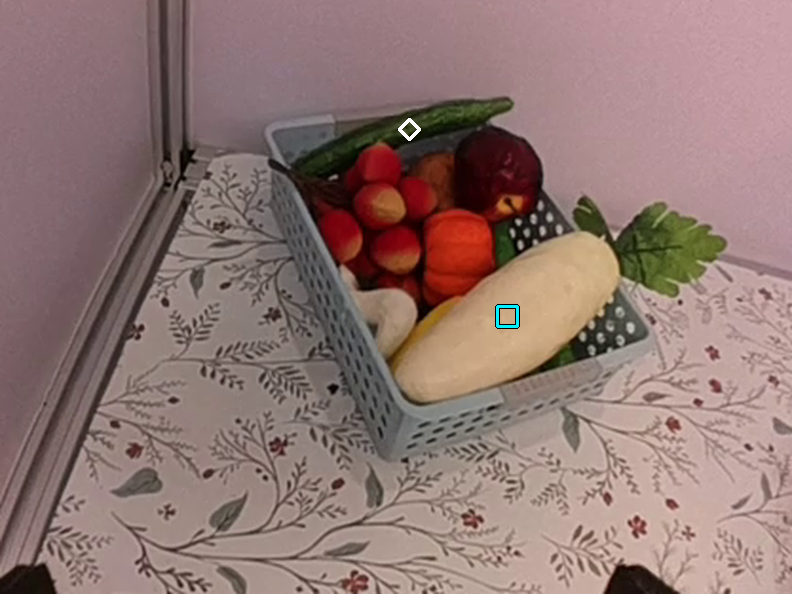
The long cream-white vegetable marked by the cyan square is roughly 6 centimeters across.
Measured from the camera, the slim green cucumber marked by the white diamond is 54 centimeters away.
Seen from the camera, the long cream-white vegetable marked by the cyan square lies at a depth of 38 centimeters.
